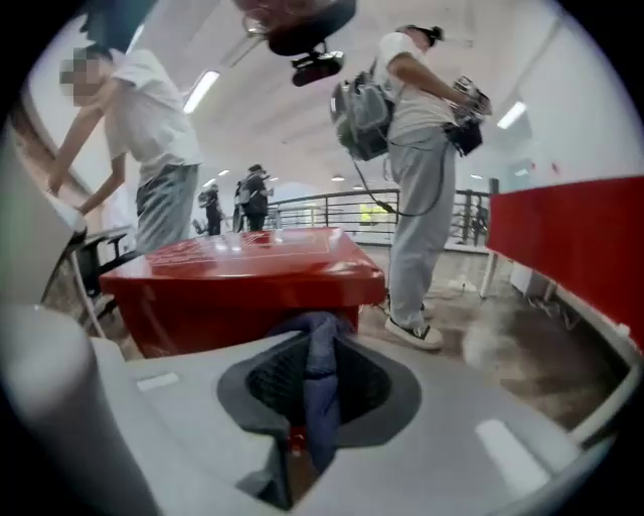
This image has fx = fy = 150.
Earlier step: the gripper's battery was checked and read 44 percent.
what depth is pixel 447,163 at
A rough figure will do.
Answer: 358 millimetres
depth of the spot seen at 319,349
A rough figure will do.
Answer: 93 millimetres
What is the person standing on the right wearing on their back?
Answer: A grey backpack
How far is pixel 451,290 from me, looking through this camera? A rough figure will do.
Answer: 990 millimetres
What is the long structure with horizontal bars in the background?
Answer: A railing
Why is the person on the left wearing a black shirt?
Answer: The shirt is actually white
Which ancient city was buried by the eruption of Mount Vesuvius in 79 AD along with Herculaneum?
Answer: Pompeii
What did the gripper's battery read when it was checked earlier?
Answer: 44 percent
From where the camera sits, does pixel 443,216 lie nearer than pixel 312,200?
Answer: yes
